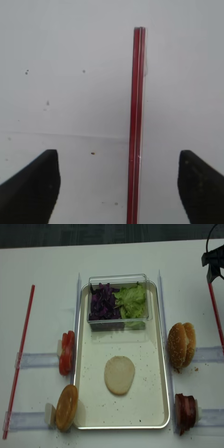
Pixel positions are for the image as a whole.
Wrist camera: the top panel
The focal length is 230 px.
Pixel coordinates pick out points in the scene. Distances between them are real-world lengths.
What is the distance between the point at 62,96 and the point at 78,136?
1.59 inches

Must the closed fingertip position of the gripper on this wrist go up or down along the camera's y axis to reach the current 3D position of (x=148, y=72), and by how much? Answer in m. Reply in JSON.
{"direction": "up", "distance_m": 0.065}

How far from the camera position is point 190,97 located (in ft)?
0.687

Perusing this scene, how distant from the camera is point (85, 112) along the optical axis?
0.712 feet

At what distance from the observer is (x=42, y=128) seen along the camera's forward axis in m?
0.222

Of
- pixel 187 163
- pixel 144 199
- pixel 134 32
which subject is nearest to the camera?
pixel 187 163

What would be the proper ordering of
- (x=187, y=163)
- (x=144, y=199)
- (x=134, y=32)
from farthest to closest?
1. (x=144, y=199)
2. (x=134, y=32)
3. (x=187, y=163)

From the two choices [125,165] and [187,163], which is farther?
[125,165]

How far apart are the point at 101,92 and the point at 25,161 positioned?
101mm

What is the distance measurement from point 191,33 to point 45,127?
0.527 feet

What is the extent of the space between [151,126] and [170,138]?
21 mm

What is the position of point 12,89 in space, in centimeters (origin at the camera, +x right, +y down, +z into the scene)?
(-9.3, -2.1, 21.8)

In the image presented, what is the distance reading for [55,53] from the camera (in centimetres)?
21.1

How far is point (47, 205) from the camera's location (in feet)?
0.343

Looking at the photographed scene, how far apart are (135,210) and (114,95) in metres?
0.115

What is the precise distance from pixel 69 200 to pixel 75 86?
112mm

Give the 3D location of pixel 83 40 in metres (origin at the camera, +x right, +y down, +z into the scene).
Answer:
(-0.026, -0.066, 0.208)

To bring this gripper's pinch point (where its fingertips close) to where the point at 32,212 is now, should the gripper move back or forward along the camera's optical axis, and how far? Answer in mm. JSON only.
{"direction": "back", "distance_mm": 30}

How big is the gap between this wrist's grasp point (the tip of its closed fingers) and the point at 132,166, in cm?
10.5

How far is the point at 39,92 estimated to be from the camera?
0.712ft

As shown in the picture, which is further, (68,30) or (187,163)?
(68,30)

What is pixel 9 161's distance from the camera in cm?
22.8

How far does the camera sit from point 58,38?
0.209 m

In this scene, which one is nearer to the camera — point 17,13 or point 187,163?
point 187,163

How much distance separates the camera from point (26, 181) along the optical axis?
8.7 cm

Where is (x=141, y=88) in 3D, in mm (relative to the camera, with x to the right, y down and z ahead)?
(28, -22, 211)

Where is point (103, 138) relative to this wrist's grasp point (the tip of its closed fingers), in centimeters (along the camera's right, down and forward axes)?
(-1.2, -0.4, 9.9)
